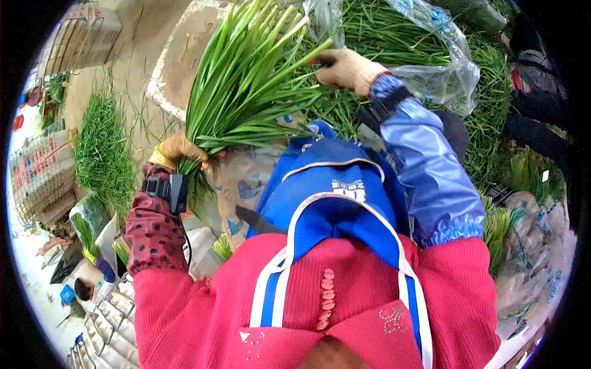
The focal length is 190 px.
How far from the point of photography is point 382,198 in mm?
285

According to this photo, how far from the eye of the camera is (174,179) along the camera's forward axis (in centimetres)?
28.2

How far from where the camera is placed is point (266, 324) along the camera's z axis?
12.0 cm

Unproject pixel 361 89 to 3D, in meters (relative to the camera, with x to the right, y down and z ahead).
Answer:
(0.103, -0.154, 0.249)

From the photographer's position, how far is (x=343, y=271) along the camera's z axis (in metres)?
0.179

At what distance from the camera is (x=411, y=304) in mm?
116

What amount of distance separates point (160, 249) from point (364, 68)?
16.20 inches

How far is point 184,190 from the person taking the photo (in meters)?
0.291

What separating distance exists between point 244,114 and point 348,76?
181 millimetres

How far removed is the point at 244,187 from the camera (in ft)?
1.158

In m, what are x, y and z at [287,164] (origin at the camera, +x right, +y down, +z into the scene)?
(-0.014, -0.047, 0.358)

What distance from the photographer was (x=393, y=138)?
9.37 inches

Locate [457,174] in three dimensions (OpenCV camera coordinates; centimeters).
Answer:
(21.4, -2.0, 17.9)

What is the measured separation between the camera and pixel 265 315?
0.125 metres
